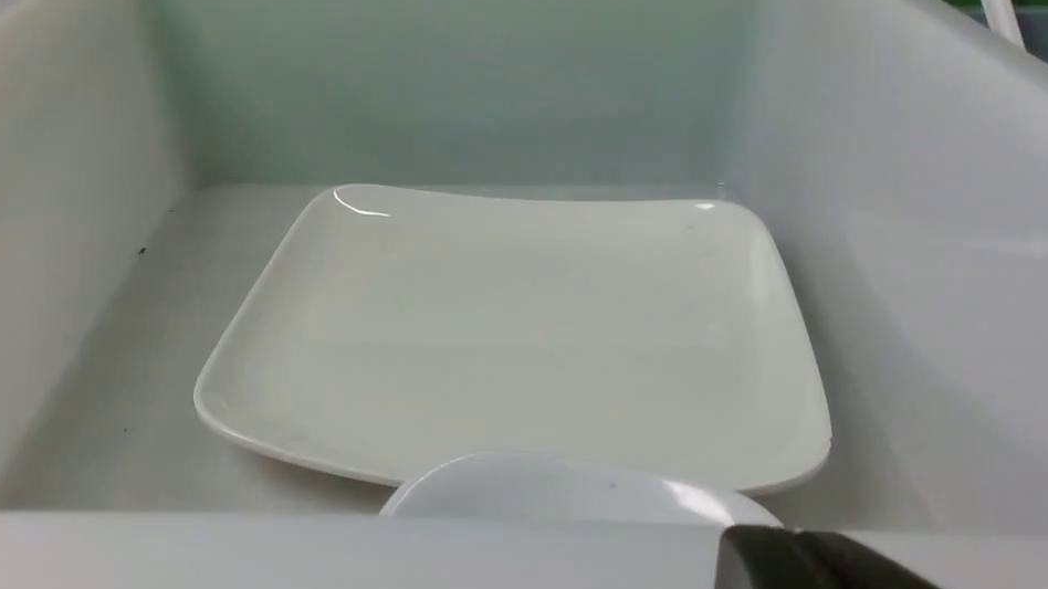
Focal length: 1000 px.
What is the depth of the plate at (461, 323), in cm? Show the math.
Real size ≈ 25.3 cm
Edge pixels: (227, 327), (811, 353)
Size in pixels = √((811 - 227)² + (353 - 327)²) = 585 px
Distance = focal length × real size / size in pixels = 1000 × 25.3 / 585 = 43.2 cm
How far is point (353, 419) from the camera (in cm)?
40.8
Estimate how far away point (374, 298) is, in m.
0.491
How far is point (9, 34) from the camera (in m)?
0.413
